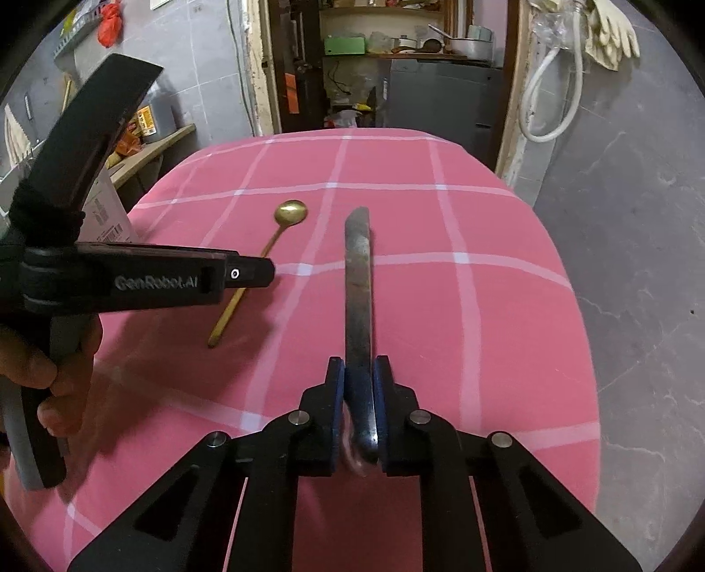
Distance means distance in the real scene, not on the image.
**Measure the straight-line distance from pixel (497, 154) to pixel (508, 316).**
about 81 centimeters

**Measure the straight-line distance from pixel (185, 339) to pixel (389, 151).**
about 28 centimeters

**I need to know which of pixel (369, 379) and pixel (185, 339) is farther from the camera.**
pixel (185, 339)

